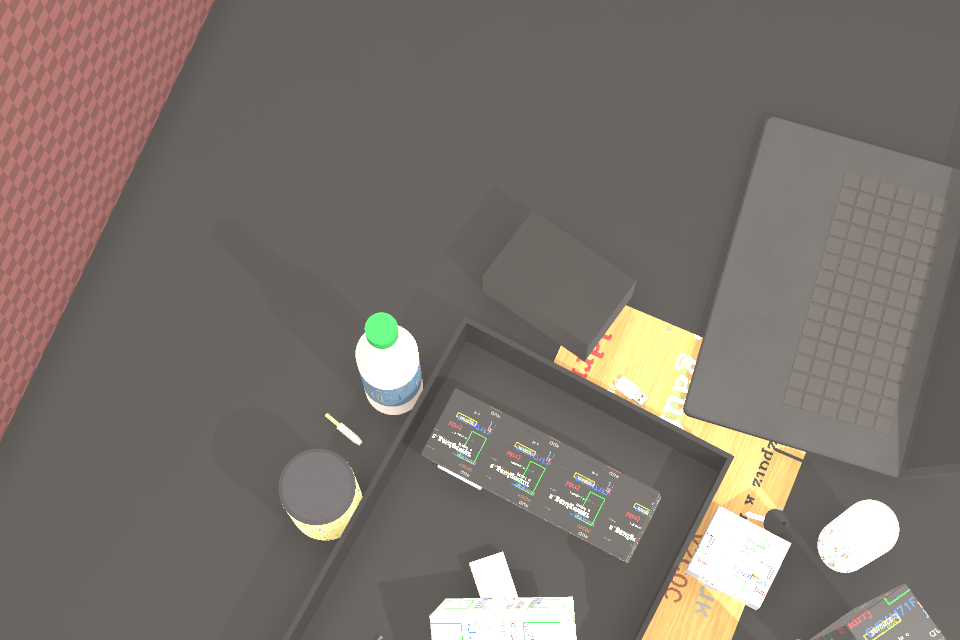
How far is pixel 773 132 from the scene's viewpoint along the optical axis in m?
1.84

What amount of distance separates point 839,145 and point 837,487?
36.6cm

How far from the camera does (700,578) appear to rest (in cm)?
171.4

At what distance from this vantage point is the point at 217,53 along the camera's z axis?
6.173 ft

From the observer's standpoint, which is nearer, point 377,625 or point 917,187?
point 377,625

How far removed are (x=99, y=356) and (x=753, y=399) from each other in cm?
67.6

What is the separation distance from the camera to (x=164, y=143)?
1854mm

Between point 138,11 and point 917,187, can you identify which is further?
point 917,187

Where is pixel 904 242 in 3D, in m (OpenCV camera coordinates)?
(0.444, -0.081, 1.807)

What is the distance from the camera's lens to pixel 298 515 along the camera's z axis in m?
1.64

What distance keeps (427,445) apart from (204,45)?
1.752 feet

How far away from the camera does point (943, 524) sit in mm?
1743

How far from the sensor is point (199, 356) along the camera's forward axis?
179.2 centimetres

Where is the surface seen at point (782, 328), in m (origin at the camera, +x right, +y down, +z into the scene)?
(0.312, 0.009, 1.784)

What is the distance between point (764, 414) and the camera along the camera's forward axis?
5.774ft

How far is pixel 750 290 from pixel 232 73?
23.79 inches

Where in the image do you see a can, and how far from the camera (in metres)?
[858,536], 1.606 metres
